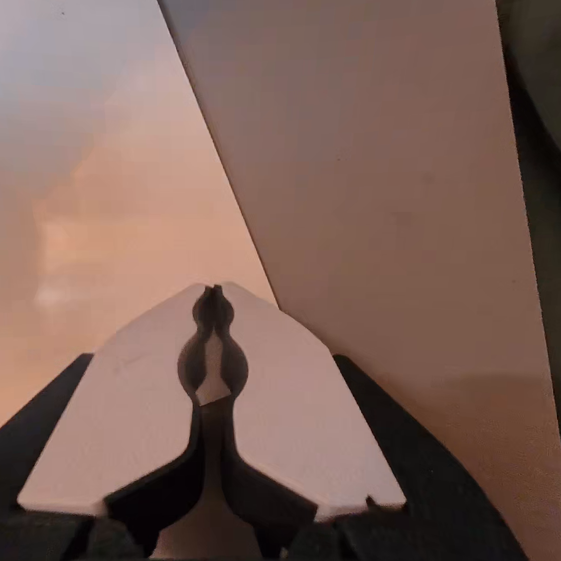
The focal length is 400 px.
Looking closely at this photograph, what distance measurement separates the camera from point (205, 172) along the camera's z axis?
15.4 centimetres

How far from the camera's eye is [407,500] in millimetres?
66

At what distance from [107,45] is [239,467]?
0.17 meters

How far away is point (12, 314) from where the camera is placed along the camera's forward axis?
13.1cm

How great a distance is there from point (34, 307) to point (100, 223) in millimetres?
39

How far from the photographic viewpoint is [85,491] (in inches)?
2.27

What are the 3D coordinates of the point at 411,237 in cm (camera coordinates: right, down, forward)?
(4.6, -1.4, 16.4)

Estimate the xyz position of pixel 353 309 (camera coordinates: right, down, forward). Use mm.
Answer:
(25, 12, 155)

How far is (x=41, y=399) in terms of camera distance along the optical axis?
7.3 cm

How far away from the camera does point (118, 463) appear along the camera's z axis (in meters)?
0.06

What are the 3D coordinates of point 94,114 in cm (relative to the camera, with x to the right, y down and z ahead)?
(-7.3, -6.3, 15.1)

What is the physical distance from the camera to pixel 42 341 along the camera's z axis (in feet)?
0.43

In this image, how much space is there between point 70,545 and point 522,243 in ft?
0.58

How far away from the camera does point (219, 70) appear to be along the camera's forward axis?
16.3 cm

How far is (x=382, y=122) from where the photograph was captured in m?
0.17
